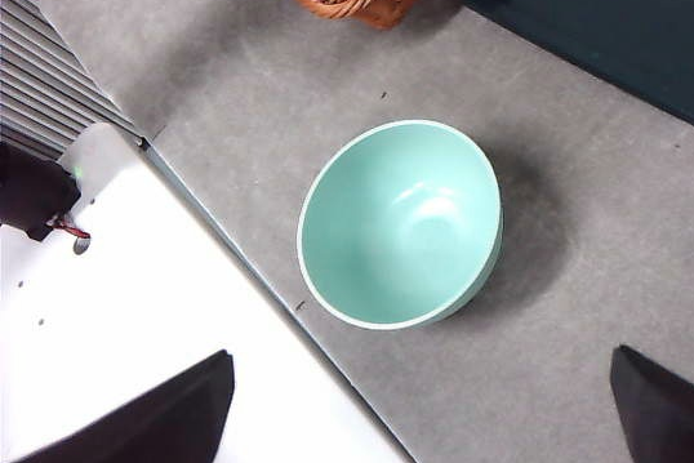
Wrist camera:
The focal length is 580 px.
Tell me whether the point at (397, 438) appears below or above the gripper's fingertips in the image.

Below

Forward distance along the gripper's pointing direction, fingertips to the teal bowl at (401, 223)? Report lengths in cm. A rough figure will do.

24

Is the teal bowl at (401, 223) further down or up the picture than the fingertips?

Up

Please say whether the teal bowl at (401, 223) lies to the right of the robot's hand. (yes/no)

No

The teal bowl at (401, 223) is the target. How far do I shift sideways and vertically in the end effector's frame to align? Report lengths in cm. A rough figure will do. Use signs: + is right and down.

[-1, 6]

